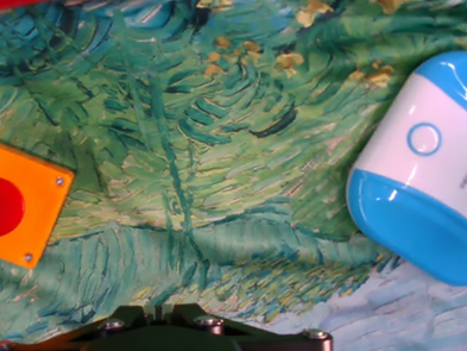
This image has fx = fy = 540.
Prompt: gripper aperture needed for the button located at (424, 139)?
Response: Looks like 2.5 centimeters.

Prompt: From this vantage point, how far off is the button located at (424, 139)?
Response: Roughly 42.5 centimeters from the viewpoint.

